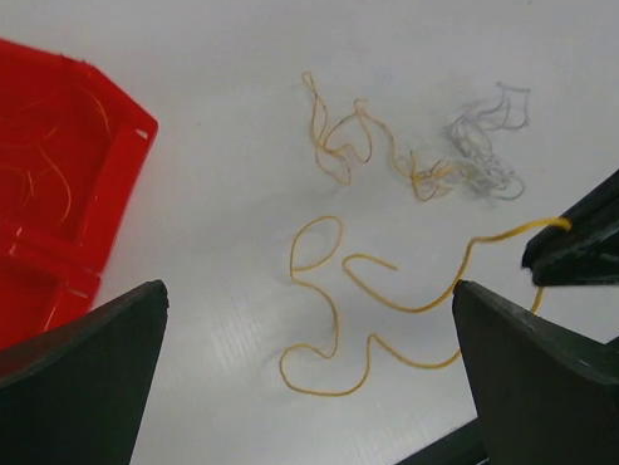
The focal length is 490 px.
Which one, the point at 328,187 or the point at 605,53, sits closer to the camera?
the point at 328,187

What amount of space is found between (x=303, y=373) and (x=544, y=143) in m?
0.326

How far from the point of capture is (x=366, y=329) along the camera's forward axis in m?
0.389

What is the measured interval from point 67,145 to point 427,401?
33.3cm

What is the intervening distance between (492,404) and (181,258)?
29.0cm

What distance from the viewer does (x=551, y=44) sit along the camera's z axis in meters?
0.522

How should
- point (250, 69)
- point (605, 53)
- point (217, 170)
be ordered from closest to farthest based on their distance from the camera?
1. point (217, 170)
2. point (250, 69)
3. point (605, 53)

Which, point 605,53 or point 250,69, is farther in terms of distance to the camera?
point 605,53

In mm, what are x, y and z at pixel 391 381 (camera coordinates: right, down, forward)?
(64, 116, 384)

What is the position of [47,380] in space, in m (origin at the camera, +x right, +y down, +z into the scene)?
(-0.044, 0.025, 0.083)

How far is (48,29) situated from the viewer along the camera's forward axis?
1.289 ft

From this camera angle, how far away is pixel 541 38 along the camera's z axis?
0.521m

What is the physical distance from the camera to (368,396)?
0.376 m

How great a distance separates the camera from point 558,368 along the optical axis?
85 millimetres

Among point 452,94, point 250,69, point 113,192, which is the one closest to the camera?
point 113,192

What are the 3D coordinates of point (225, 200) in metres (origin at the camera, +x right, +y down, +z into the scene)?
(-0.066, -0.025, 0.389)

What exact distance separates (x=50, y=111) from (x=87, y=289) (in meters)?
0.129

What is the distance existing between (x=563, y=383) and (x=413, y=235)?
34.2cm

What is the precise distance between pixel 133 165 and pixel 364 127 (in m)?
0.200

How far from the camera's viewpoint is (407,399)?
38.3 centimetres

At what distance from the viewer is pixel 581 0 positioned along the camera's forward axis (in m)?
0.552

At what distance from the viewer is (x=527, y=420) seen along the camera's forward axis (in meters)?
0.098

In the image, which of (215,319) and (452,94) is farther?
(452,94)
